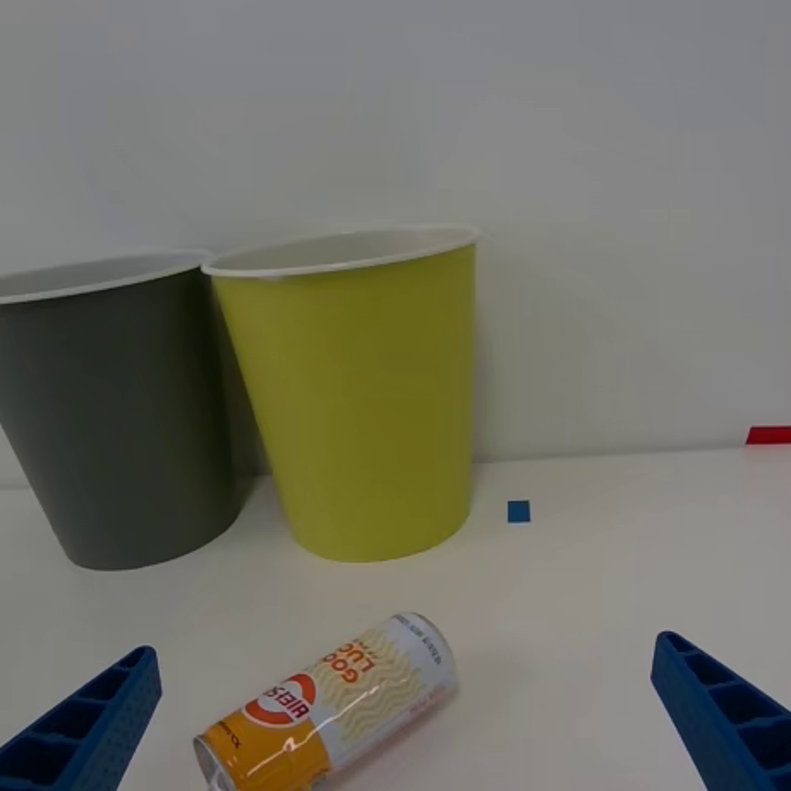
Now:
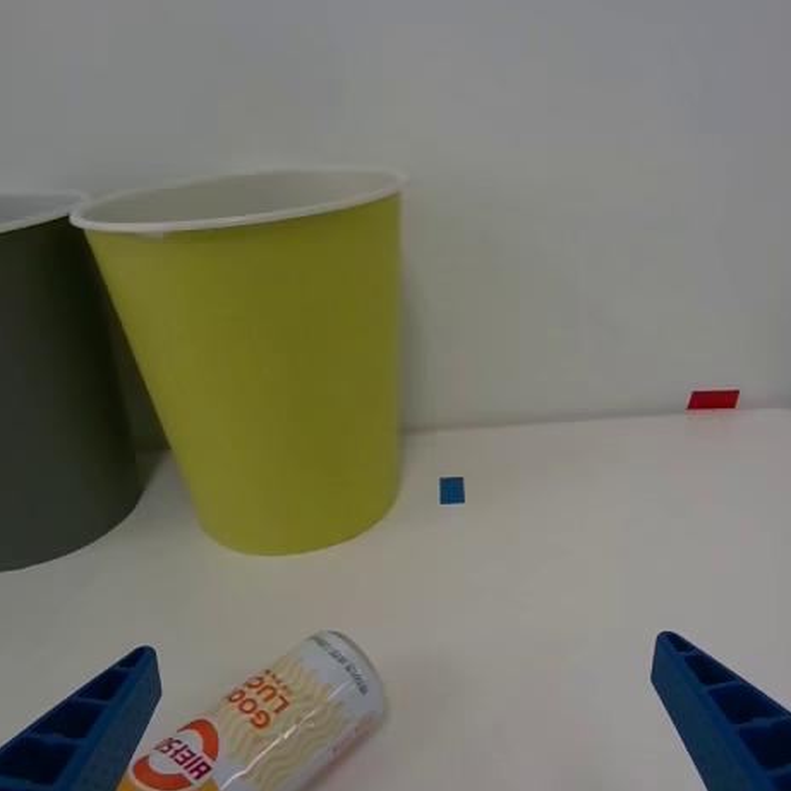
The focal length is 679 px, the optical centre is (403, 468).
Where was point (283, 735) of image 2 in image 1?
[369, 691]
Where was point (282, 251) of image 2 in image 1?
[376, 291]
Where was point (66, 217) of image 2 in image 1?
[197, 267]
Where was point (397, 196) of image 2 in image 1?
[473, 247]
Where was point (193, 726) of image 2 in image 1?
[293, 679]
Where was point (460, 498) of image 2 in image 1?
[526, 518]
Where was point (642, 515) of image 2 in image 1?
[697, 534]
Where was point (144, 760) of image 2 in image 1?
[255, 702]
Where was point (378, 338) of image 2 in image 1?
[454, 368]
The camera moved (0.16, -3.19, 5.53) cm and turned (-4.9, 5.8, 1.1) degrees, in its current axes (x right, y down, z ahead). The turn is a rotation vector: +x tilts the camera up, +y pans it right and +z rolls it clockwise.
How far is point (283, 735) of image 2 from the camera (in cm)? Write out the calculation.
In image 1: (369, 691)
Lens distortion: small
With the camera's turn undone = (369, 691) rotated by (4.9, -5.8, -1.1) degrees = (305, 631)
Disparity in y = 631 − 735 = -104 px
Pixels from centre = 631 − 468 = 163 px
Depth = (focal length × move down − pixels from centre × move ahead) / disparity = (679 × (-3.19) − 163 × 5.53) / (-104) = (-2166.01 − 901.39) / (-104) = -3067.4 / (-104) = 29.5 cm
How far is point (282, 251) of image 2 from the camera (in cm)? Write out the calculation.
In image 1: (376, 291)
Lens distortion: small
With the camera's turn undone = (376, 291) rotated by (4.9, -5.8, -1.1) degrees = (301, 227)
Disparity in y = 227 − 251 = -24 px
Pixels from centre = 227 − 468 = -241 px
Depth = (focal length × move down − pixels from centre × move ahead) / disparity = (679 × (-3.19) − (-241) × 5.53) / (-24) = (-2166.01 − (-1332.73)) / (-24) = -833.28 / (-24) = 34.7 cm
